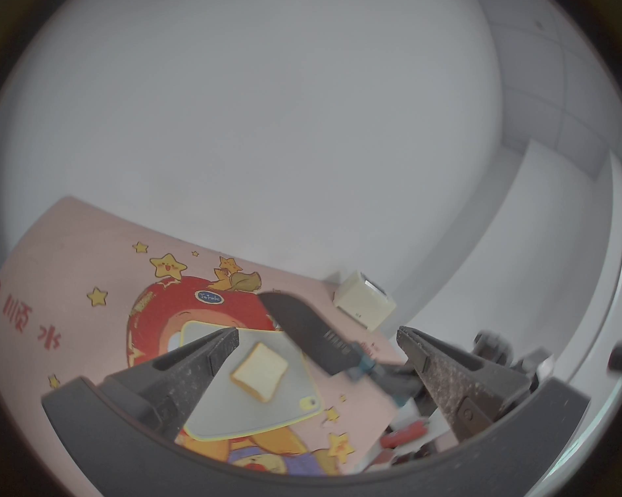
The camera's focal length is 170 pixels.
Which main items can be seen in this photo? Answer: The photo shows a slice of bread, a cutting board, a dark-bladed knife, a small white box-like object, a pink mat with cartoon designs and two gripper jaws.
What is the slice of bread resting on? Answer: The slice of bread is resting on a light-coloured cutting board.
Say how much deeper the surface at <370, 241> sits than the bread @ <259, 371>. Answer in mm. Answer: 524
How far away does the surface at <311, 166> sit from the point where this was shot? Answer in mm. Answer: 455
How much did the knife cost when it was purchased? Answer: The purchase price of the knife cannot be determined from the photo.
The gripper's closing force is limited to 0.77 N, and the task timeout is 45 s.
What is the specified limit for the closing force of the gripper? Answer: 0.77 N
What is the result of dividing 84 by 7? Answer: The result of dividing 84 by 7 is 12.
